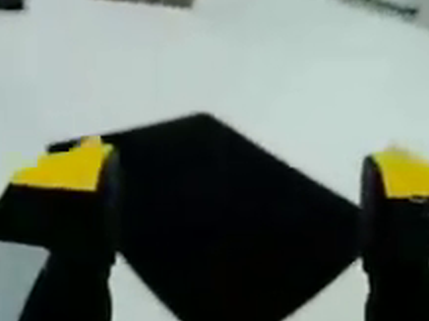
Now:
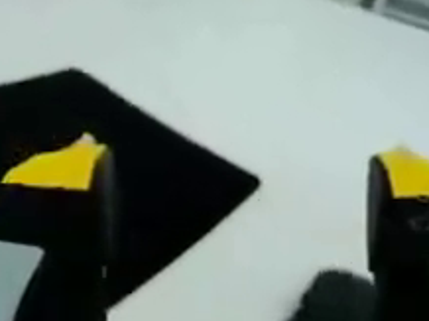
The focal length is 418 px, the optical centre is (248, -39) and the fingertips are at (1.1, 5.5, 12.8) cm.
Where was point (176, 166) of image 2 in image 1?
[309, 211]
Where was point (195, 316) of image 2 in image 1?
out of view
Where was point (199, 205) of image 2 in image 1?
[328, 250]
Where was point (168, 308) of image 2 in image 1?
out of view
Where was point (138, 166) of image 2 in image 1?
[272, 211]
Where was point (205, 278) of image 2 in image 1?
[331, 320]
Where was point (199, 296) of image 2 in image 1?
out of view
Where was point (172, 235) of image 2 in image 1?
[303, 280]
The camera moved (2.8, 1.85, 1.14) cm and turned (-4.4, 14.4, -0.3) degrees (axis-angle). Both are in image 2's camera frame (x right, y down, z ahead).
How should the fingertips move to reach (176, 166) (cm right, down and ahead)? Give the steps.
In image 1: (309, 211)
Lens distortion: too large to triangulate
Depth ≈ 32.1 cm
Right of the camera ≈ -6.1 cm
Down from the camera ≈ 17.4 cm
Offset = (right, down, depth) − fingertips = (-6.1, 17.4, 32.1) − (1.1, 5.5, 12.8) = (-7.2, 11.9, 19.3) cm
Between the fingers? no
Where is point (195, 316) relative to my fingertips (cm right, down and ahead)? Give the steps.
In image 1: out of view, so can't triangulate
Depth ≈ 17.6 cm
Right of the camera ≈ -3.0 cm
Down from the camera ≈ 20.6 cm
Offset = (right, down, depth) − fingertips = (-3.0, 20.6, 17.6) − (1.1, 5.5, 12.8) = (-4.1, 15.1, 4.8) cm
Between the fingers? no
